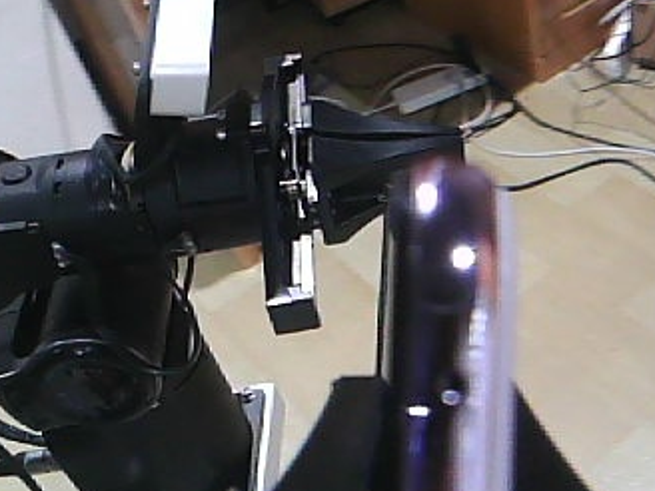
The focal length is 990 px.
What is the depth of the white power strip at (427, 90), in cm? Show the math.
True size ≈ 19.5 cm
Opposite edges: (396, 103), (478, 71)
Size in the image = √((478 - 396)² + (103 - 71)²) = 88 px
Distance = focal length × true size / size in the image = 990 × 19.5 / 88 = 219.4 cm
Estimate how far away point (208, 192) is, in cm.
42.4
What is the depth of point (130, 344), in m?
0.421
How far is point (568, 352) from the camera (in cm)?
155.3
